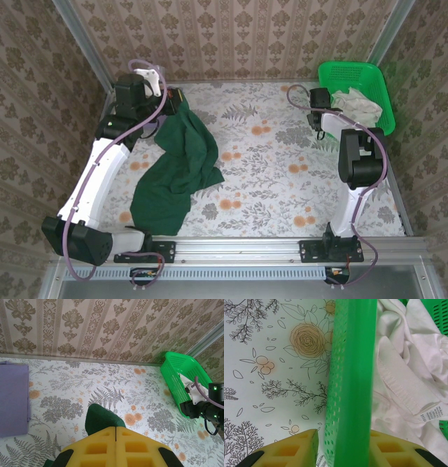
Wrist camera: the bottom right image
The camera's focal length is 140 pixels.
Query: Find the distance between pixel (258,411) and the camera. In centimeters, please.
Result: 12.0 cm
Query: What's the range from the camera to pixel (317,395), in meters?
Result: 0.148 m
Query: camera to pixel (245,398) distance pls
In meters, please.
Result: 0.116 m
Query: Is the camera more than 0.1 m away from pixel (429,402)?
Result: yes
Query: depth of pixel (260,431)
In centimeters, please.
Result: 11.9 cm
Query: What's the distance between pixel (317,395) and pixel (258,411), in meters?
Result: 0.058 m
